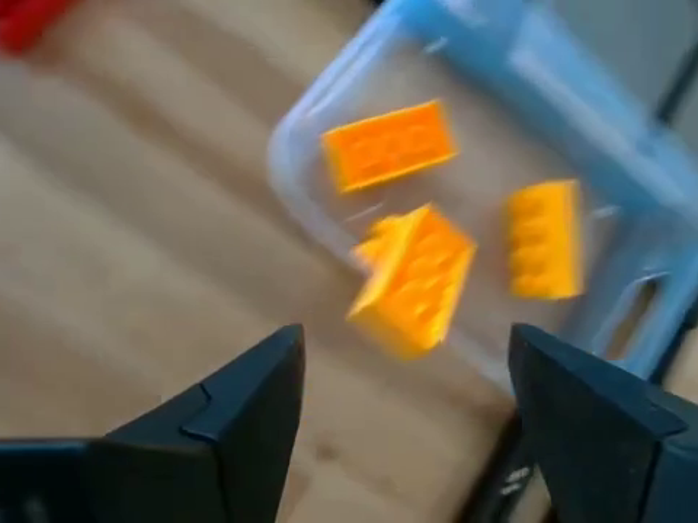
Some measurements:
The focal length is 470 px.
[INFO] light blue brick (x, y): Can't see any light blue brick
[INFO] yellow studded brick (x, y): <413, 276>
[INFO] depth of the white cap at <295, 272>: Not in the image
